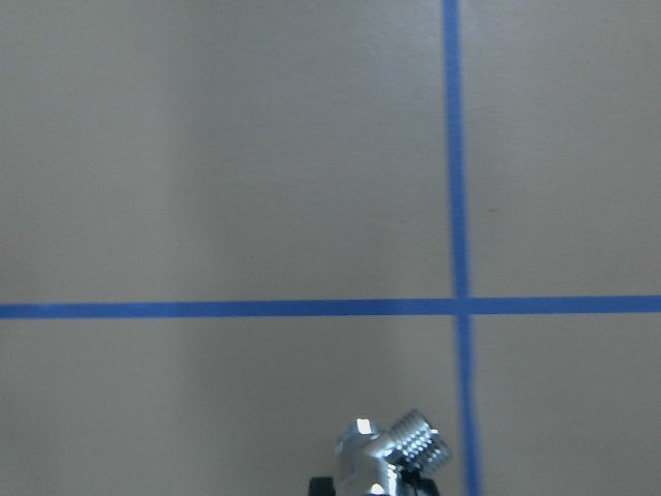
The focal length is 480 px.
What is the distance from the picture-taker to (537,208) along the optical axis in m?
0.282

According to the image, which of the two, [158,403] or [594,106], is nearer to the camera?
[594,106]

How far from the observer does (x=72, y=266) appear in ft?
1.019

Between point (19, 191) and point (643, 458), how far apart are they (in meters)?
0.423

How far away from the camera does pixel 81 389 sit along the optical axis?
12.21 inches

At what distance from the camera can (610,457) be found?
0.279 metres

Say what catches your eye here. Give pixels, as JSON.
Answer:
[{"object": "shiny pipe fitting", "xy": [384, 457]}]

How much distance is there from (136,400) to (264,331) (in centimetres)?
9.6

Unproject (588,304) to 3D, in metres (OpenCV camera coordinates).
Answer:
(0.151, 0.034, 0.280)

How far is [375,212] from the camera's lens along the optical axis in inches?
11.46

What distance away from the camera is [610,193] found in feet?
0.912

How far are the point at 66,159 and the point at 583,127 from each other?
32.2 centimetres

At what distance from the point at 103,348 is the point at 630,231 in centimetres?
33.2

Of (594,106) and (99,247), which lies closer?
(594,106)

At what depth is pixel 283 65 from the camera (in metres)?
0.296

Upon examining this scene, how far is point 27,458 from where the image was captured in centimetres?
31.4

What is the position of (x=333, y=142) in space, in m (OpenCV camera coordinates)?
(0.001, -0.064, 0.293)
